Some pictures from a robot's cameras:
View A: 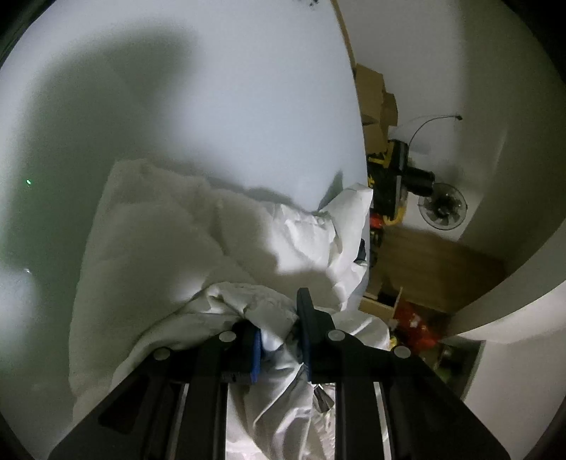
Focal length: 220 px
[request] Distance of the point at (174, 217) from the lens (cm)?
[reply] 8.7 cm
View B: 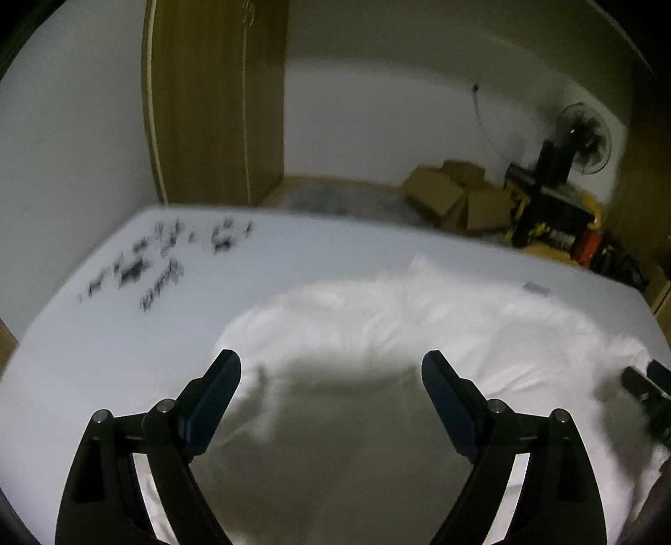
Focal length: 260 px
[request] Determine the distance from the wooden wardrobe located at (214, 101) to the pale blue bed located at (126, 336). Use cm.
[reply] 81.1 cm
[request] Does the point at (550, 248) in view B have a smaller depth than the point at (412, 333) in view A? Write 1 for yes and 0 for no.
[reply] 1
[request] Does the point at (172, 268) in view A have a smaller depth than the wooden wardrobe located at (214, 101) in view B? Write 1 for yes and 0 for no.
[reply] 1
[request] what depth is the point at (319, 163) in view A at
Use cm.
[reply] 24.5 cm
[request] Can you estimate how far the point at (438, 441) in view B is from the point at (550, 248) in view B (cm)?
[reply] 152.0 cm
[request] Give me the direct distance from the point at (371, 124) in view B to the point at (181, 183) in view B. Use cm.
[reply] 108.4 cm
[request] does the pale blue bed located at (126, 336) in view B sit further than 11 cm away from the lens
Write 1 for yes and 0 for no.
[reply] 1
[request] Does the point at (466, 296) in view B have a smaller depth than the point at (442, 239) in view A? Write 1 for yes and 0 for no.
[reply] 1
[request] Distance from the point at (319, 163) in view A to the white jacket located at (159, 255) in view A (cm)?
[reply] 21.3 cm
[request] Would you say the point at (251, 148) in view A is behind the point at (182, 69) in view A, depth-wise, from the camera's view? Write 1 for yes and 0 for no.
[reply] 1
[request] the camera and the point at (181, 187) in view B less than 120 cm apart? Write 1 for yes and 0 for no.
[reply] 1
